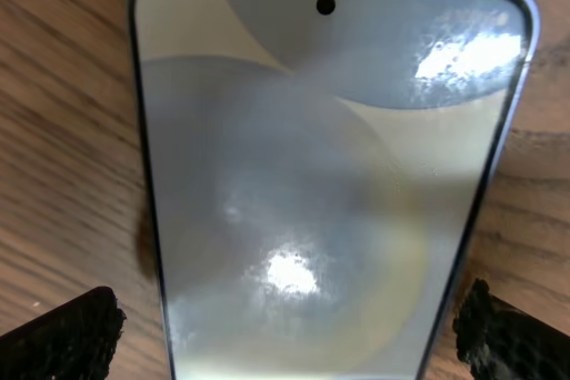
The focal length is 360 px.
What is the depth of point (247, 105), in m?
0.075
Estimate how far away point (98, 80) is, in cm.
8.1
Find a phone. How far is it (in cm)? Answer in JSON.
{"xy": [328, 89], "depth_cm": 7.2}
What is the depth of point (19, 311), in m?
0.115
